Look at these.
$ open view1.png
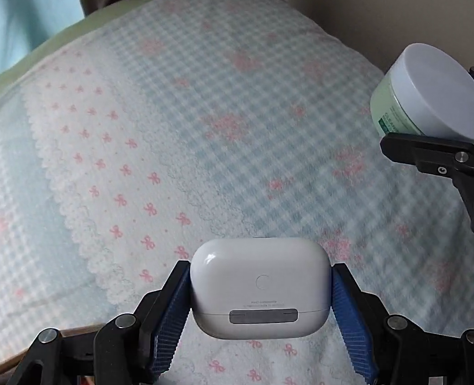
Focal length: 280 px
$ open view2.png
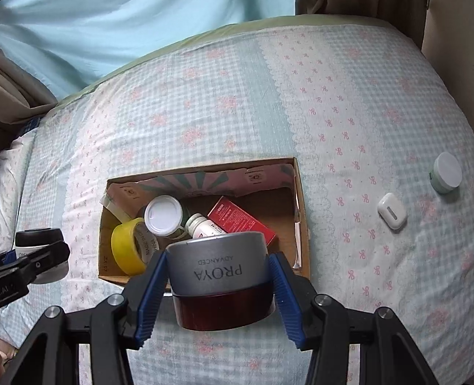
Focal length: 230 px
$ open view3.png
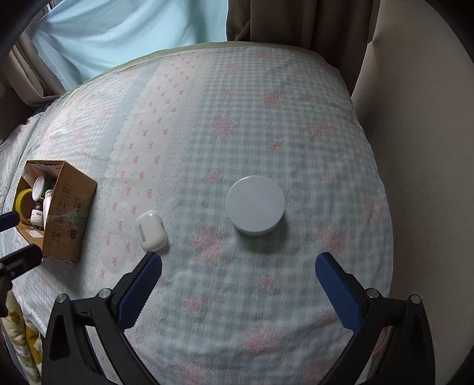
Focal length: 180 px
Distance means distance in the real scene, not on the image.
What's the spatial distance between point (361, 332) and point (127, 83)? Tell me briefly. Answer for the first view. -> Roughly 0.416 meters.
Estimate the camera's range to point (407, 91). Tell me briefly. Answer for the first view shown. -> I'd say 0.132 meters.
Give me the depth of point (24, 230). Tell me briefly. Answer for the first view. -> It's 0.295 meters away.
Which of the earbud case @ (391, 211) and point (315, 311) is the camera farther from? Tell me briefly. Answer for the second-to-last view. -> The more distant is the earbud case @ (391, 211).
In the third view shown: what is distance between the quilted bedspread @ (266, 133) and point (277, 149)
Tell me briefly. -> roughly 0.034 meters
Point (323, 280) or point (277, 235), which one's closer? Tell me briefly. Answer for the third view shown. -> Pretty sure it's point (323, 280).
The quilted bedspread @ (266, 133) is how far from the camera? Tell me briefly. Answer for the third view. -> 0.279 meters, roughly.
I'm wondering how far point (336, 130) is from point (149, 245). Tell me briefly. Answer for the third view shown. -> Looks like 0.362 meters.
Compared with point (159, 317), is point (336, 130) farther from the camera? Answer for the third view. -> Yep.
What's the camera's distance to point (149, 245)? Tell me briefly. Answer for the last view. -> It's about 0.224 meters away.
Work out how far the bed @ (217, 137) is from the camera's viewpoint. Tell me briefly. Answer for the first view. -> It's about 0.341 meters away.
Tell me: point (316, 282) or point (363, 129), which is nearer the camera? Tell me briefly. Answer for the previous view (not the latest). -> point (316, 282)
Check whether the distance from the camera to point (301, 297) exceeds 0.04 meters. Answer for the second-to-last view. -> Yep.
